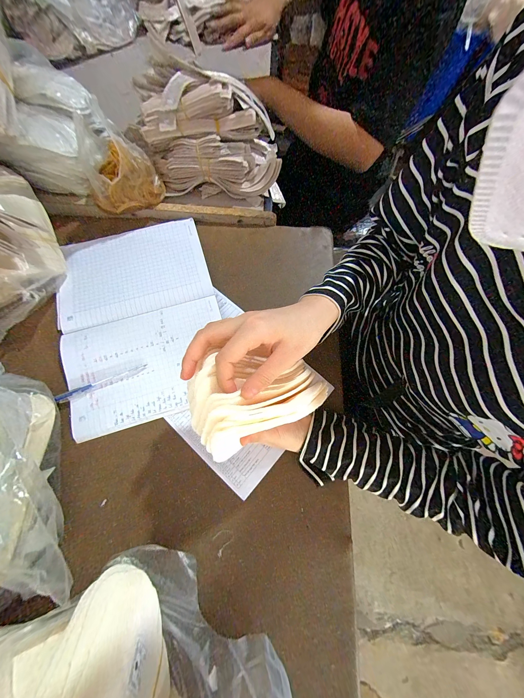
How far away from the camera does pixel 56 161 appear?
39.2cm

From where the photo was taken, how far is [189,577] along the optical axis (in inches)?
11.51

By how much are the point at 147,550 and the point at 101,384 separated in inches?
9.04

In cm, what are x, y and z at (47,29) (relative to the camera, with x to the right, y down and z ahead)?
(-45.2, -67.4, 50.4)

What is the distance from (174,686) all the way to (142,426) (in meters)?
0.271

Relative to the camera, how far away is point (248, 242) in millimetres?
465

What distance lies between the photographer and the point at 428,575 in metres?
0.847

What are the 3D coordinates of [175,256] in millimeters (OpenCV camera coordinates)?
(-156, -167, 430)

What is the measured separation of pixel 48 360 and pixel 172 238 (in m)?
0.309

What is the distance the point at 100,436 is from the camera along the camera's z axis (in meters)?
0.346

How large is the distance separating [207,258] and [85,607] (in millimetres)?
478

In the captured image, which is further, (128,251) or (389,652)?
(389,652)

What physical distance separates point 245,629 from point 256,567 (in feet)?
0.193

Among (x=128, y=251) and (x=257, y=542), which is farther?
(x=128, y=251)

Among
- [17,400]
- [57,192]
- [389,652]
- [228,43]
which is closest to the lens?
[17,400]

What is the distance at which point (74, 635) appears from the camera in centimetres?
19.7

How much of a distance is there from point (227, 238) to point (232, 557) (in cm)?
51.0

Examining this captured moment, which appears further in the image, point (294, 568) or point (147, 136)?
point (147, 136)

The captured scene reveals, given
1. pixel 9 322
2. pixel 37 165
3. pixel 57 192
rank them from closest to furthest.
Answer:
pixel 9 322, pixel 37 165, pixel 57 192

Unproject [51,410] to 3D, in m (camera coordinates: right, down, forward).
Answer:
(-0.285, 0.083, 0.323)

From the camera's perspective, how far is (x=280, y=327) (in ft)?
0.740

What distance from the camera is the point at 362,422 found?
351mm

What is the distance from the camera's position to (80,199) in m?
0.442
